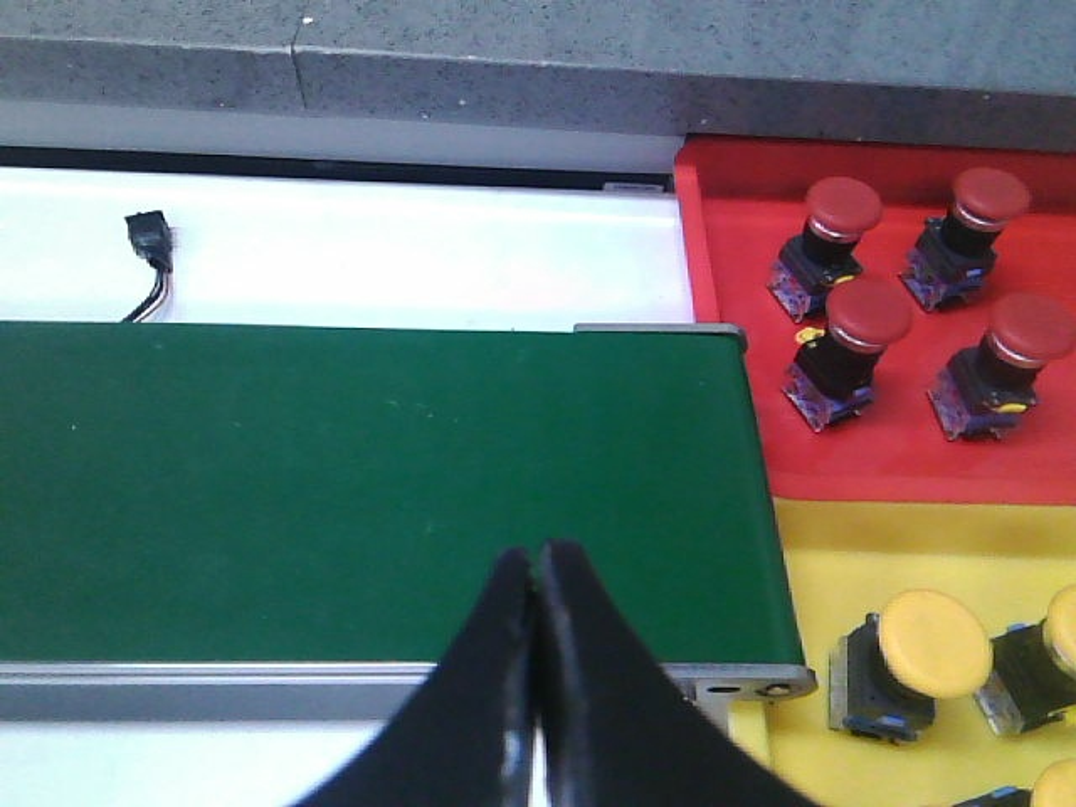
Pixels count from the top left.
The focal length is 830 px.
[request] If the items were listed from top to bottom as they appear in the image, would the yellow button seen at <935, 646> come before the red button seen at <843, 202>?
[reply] no
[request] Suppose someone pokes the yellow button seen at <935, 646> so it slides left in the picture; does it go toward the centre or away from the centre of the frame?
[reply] toward the centre
